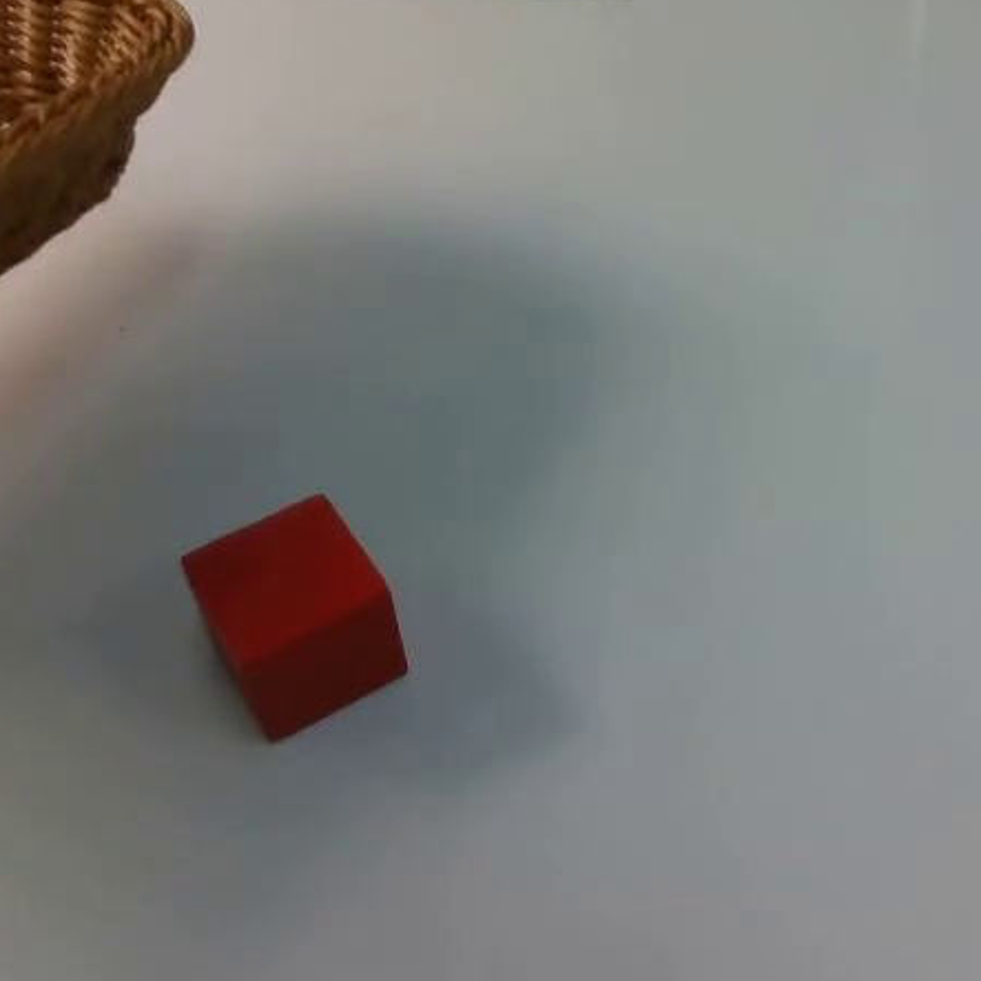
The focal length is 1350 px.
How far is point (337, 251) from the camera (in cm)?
60.5
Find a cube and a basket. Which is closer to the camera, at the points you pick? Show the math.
Cube: pixel (293, 614), depth ~ 41.1 cm
Basket: pixel (14, 74), depth ~ 48.0 cm
Compare the depths: 41.1 < 48.0
Closer: cube
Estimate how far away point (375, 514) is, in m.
0.504
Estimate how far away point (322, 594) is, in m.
0.416
